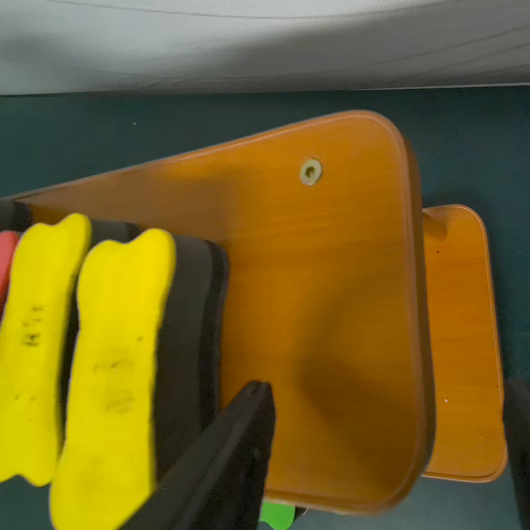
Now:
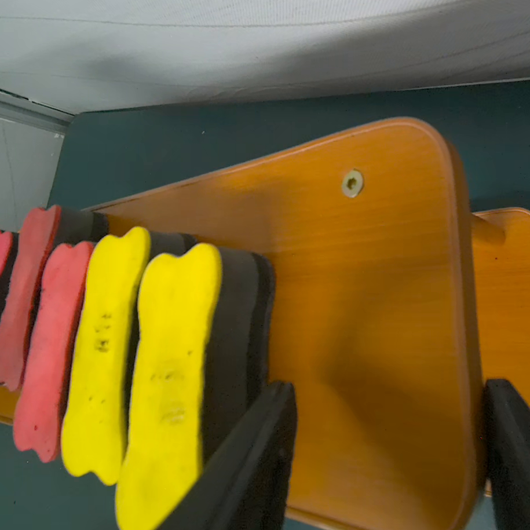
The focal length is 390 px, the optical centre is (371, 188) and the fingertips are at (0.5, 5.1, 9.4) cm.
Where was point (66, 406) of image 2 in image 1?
out of view
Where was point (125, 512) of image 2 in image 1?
[63, 510]
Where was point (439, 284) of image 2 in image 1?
[397, 267]
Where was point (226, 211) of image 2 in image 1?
[174, 198]
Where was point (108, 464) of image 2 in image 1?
[39, 463]
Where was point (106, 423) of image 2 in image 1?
[36, 420]
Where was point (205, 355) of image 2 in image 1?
[158, 341]
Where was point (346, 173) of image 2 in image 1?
[304, 162]
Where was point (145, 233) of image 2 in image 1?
[85, 219]
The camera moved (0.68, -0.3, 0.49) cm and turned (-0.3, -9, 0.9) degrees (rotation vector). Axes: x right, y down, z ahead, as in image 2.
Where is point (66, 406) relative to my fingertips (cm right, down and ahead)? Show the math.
Match in image 1: out of view, so can't triangulate
Estimated depth ≈ 13.4 cm
Right of the camera ≈ -10.5 cm
Down from the camera ≈ 7.0 cm
Offset = (right, down, depth) - fingertips = (-10.5, 7.0, 13.4) - (0.5, 5.1, 9.4) = (-11.0, 1.9, 4.0) cm
Would the fingertips close on that exact spot? no
